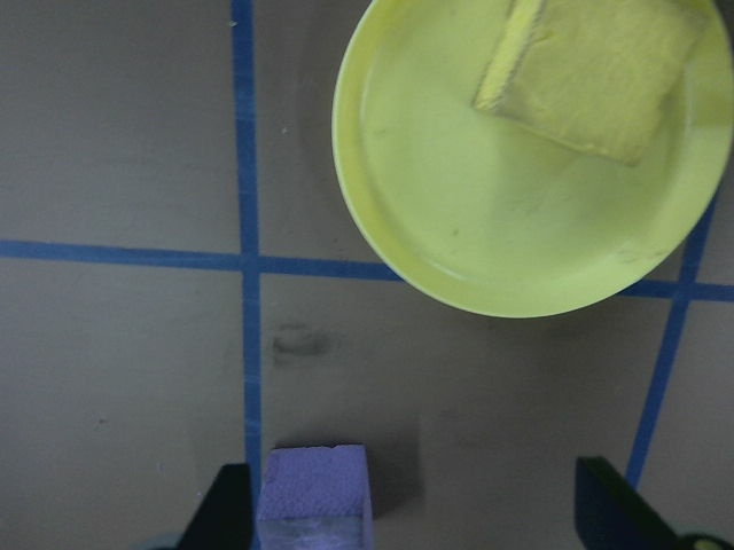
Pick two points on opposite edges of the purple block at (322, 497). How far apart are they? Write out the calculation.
True size ≈ 5.9 cm
Edge pixels: (259, 497), (369, 497)
Size in the image = 369 - 259 = 110 px
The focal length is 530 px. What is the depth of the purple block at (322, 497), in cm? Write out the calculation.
Depth = focal length * true size / size in the image = 530 * 5.9 / 110 = 28.4 cm
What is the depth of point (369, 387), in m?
0.311
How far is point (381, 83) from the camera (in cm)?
25.0
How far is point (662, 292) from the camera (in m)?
0.289
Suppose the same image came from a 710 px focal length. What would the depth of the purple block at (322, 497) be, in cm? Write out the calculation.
Depth = focal length * true size / size in the image = 710 * 5.9 / 110 = 38.1 cm
